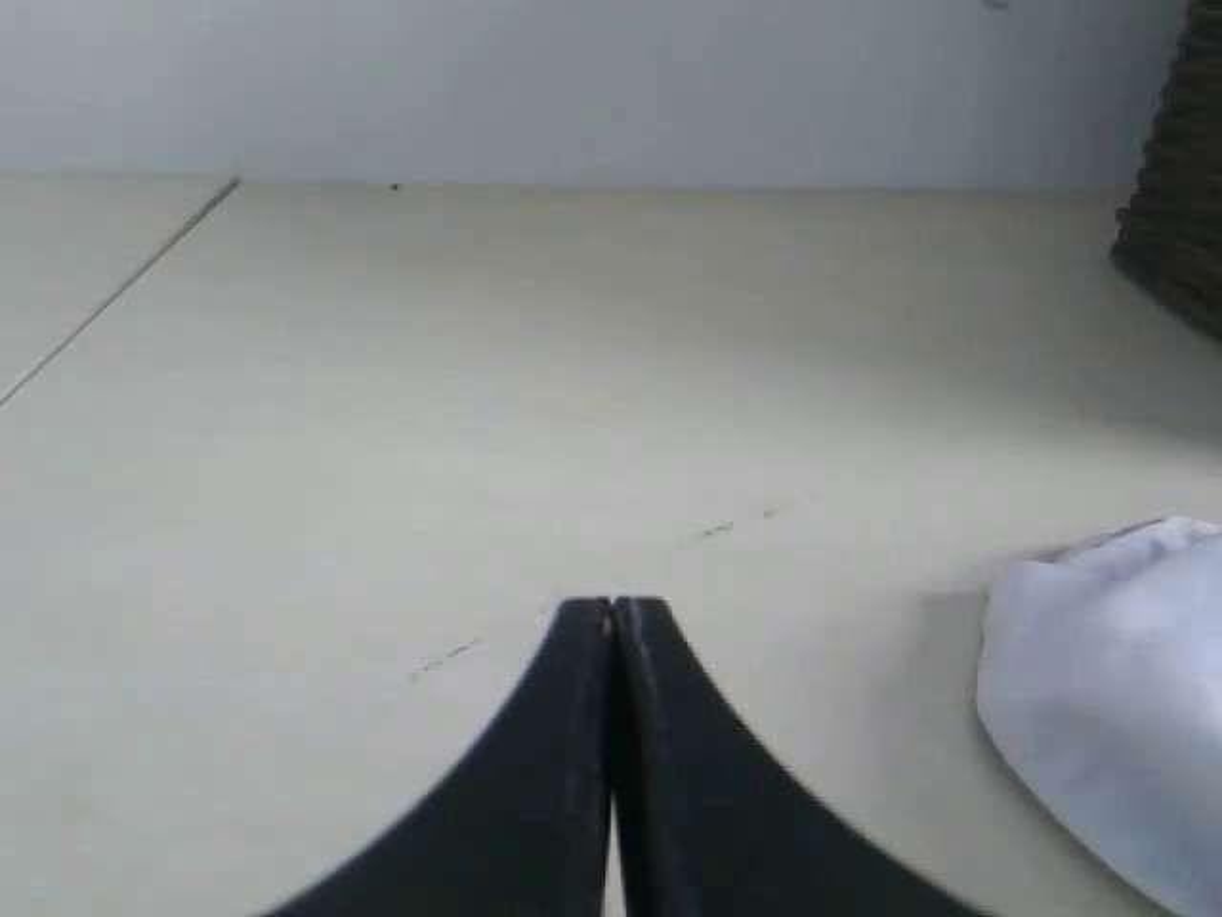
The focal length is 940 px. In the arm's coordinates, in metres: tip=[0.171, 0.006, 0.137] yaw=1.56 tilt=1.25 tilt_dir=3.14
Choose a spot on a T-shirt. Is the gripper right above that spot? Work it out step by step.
T-shirt: pixel (1117, 690)
Spot straight below the gripper: below the image
Offset right in the image: about 0.159 m
Offset up in the image: about 0.109 m
Image right, in the arm's axes = (cos(yaw), sin(yaw)) = (cos(1.56), sin(1.56)) = (0.011, 1.000)
Image up, in the arm's axes = (-sin(yaw), cos(yaw)) = (-1.000, 0.011)
Move = offset right * image right + offset up * image up = 0.159 * (0.011, 1.000) + 0.109 * (-1.000, 0.011) = (-0.107, 0.160) m
New position = tip + move = (0.171, 0.006) + (-0.107, 0.160) = (0.064, 0.166) m
Length of the move = sqrt((-0.107)^2 + 0.160^2) = 0.192 m
Lined up (within 0.02 m)? 0.192 >= 0.02, so no
